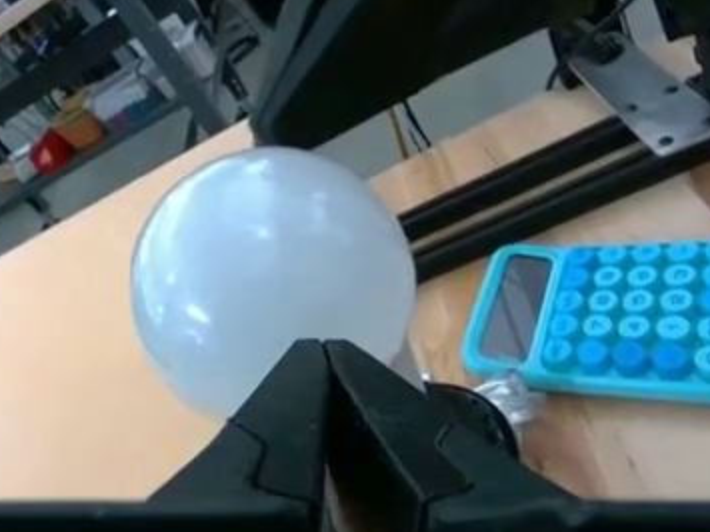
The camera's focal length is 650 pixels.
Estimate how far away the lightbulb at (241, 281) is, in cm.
13.0
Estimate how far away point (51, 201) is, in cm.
307.9
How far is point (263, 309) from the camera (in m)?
0.117
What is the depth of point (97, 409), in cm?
63.5
